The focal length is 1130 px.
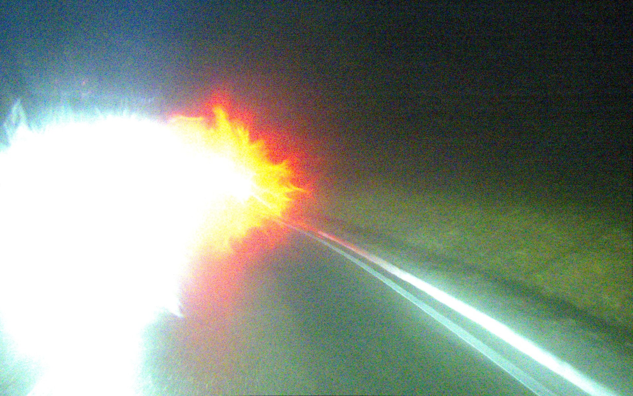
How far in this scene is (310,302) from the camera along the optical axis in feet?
43.4

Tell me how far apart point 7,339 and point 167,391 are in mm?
2722

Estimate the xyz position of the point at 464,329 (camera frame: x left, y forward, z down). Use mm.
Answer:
(-1484, 11159, 1330)

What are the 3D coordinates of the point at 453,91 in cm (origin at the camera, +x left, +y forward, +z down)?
(-417, 3390, -304)

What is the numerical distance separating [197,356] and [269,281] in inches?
226

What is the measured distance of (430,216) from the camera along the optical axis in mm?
24930

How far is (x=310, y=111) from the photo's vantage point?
213 ft

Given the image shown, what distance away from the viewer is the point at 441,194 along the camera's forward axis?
26.7m

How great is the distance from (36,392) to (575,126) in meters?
17.5

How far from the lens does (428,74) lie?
138ft

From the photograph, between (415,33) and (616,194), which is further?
(415,33)

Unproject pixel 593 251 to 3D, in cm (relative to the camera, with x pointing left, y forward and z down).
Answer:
(-362, 1462, 73)

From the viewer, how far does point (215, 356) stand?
9.77 metres

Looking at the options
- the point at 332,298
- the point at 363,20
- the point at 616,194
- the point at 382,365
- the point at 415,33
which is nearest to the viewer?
the point at 382,365

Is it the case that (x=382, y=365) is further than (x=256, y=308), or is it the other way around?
(x=256, y=308)

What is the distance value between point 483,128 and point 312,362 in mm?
22890

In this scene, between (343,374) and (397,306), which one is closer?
(343,374)

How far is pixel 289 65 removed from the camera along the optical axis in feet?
201

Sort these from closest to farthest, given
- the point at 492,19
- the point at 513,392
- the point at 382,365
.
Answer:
1. the point at 513,392
2. the point at 382,365
3. the point at 492,19

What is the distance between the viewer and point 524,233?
1776 cm

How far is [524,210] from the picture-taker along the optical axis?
19321 millimetres

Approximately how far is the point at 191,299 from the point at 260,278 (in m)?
2.61

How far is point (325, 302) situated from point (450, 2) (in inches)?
823
